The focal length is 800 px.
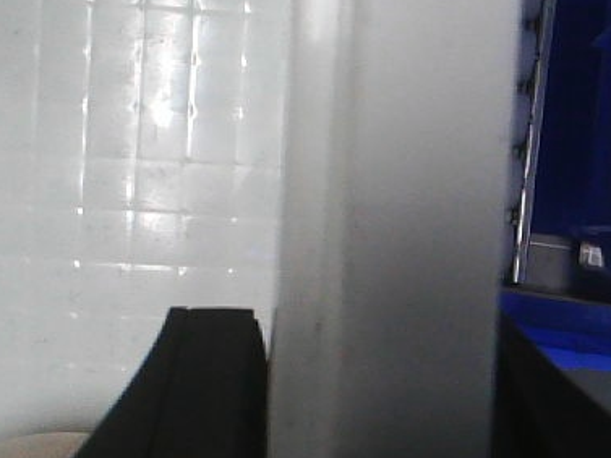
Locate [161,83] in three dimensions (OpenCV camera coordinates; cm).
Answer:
(-5.0, -5.0, 27.4)

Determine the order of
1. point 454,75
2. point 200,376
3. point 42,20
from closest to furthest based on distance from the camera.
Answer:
1. point 454,75
2. point 200,376
3. point 42,20

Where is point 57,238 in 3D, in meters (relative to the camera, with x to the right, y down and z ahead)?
(-0.087, 0.003, 0.286)

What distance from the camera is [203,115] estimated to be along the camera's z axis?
0.908ft

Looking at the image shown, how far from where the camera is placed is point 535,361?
3.92 inches

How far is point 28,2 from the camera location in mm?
273

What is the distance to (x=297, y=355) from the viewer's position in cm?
8.3

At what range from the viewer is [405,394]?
0.076 meters

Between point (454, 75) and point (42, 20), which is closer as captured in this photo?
point (454, 75)

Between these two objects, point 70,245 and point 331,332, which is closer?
point 331,332

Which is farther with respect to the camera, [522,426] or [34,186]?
[34,186]

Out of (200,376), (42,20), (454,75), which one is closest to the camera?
(454,75)

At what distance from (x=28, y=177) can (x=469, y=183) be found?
0.237 meters

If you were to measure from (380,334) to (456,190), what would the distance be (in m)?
0.015

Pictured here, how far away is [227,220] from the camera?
284 mm

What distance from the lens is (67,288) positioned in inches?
11.39

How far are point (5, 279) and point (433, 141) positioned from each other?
0.246 metres

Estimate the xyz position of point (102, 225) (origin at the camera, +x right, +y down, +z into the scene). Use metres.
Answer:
(-0.071, -0.001, 0.285)

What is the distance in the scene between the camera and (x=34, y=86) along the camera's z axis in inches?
10.93

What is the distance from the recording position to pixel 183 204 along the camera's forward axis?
0.283 meters

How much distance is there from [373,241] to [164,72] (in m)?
0.214

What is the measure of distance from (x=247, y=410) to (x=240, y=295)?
7.77 inches

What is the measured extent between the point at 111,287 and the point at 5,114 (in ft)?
0.232
